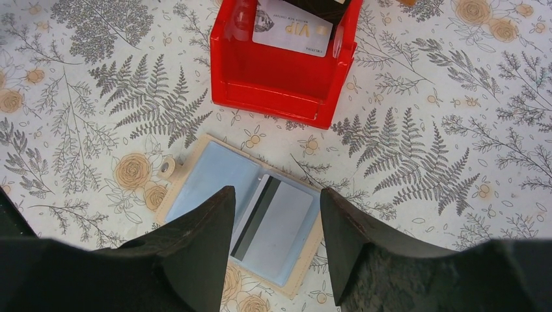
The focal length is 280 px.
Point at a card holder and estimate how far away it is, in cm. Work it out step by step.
Pixel: (276, 235)
Edges: (161, 166), (316, 250)
Size in the image = √((316 − 161)² + (250 − 166)²) = 176 px
Actual size ≈ 17.5 cm
Distance = focal length × actual size / size in the image = 280 × 17.5 / 176 = 27.8 cm
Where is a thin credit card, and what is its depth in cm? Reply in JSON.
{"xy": [290, 29], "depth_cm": 31.1}
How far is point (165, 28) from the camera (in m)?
0.337
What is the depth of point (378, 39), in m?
0.323
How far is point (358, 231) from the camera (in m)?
0.086
